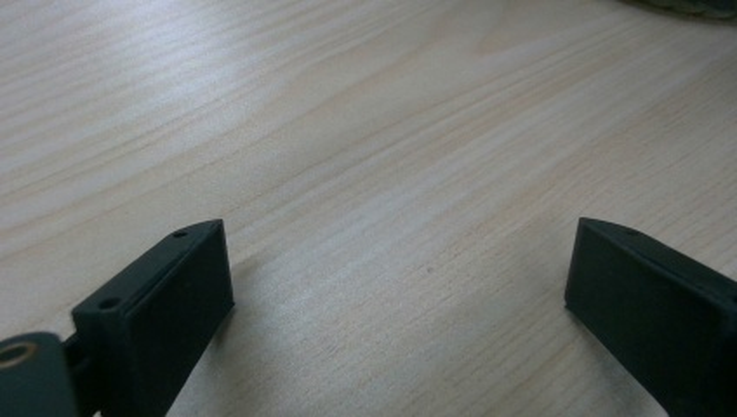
Which would the camera see as farther away: the surface at column 59, row 172 or the surface at column 510, row 58?
(A) the surface at column 59, row 172 (B) the surface at column 510, row 58
Answer: (B)
Quick sanity check: the surface at column 338, row 77 more than 6 cm out from the camera?
(A) No (B) Yes
Answer: (B)
Quick check: how far is the surface at column 59, row 172 from the surface at column 510, row 58?
(A) 8.0 cm (B) 16.2 cm
Answer: (B)
How much distance separates the camera from the surface at column 487, row 169?
(A) 17.9 cm (B) 12.1 cm
Answer: (B)
Find the depth of the surface at column 369, row 91.
(A) 3.1 cm (B) 13.6 cm (C) 6.5 cm
Answer: (B)
